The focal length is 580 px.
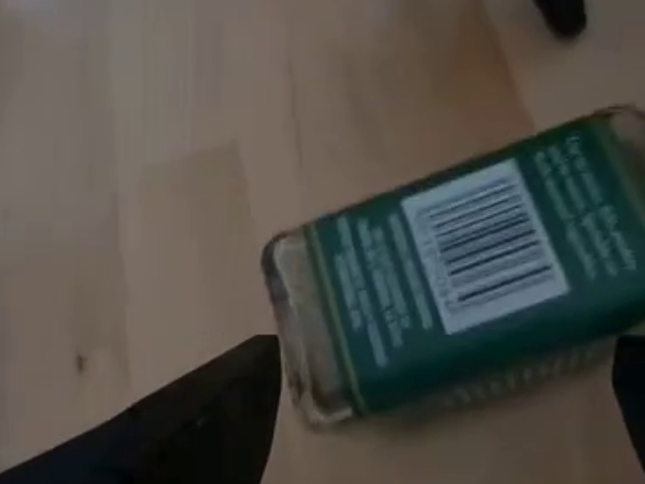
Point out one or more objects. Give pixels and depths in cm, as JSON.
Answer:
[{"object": "spice jar", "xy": [517, 266], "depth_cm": 10.0}]

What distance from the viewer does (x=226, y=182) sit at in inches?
7.12

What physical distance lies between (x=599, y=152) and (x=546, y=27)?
0.079 metres

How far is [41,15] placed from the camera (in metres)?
0.239

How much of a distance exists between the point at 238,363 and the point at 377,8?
138 millimetres

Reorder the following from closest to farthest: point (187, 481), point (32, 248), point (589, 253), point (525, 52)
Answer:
1. point (187, 481)
2. point (589, 253)
3. point (525, 52)
4. point (32, 248)

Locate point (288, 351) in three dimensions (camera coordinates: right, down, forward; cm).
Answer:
(-0.6, 2.1, 11.3)

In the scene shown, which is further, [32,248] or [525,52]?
[32,248]

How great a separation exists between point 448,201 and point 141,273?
0.346 feet

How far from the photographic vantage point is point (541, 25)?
16.5 cm

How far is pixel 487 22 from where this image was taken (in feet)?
0.564

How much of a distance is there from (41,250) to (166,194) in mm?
45

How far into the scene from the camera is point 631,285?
0.093 meters

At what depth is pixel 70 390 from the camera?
0.562 ft

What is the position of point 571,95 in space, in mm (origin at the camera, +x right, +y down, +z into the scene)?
(69, -41, 154)

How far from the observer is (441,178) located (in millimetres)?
112

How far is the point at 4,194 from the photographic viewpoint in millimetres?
209
